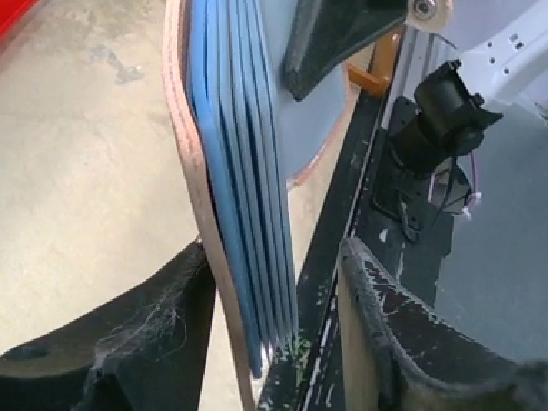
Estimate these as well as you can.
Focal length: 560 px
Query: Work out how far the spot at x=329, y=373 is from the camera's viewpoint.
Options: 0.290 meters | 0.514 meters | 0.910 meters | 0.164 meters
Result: 0.514 meters
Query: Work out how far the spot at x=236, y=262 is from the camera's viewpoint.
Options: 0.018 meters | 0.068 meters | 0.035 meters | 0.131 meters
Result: 0.131 meters
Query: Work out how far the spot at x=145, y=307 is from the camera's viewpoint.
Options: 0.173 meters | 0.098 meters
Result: 0.098 meters
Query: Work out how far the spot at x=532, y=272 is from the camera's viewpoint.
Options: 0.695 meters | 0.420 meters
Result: 0.695 meters
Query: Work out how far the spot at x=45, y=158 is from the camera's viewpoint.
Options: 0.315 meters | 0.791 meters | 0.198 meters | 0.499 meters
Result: 0.499 meters
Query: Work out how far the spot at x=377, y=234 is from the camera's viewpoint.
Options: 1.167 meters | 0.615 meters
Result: 0.615 meters
